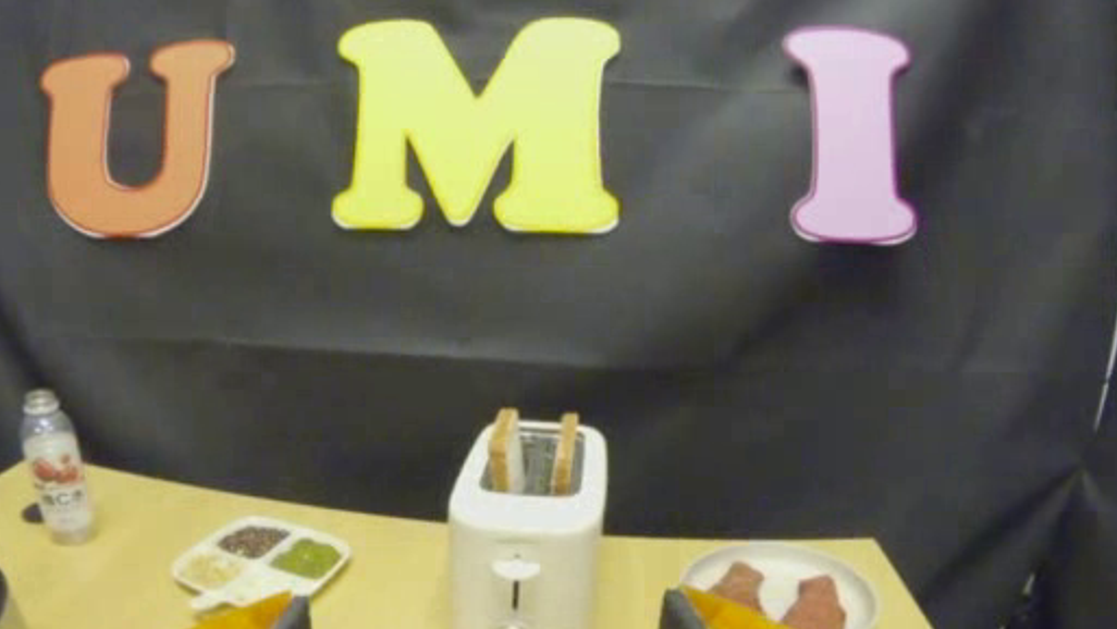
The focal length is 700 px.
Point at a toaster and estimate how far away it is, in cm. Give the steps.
Pixel: (523, 529)
Opposite edges: (449, 532), (596, 543)
Size in the image = sqrt((596 - 449)**2 + (543 - 532)**2) = 147 px
Actual size ~ 11.6 cm
Distance from the camera = focal length * actual size / size in the image = 700 * 11.6 / 147 = 55.2 cm
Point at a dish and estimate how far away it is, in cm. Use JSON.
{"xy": [784, 562], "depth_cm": 66.4}
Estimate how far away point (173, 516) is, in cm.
77.6
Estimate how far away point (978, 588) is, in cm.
80.6
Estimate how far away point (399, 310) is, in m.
0.883
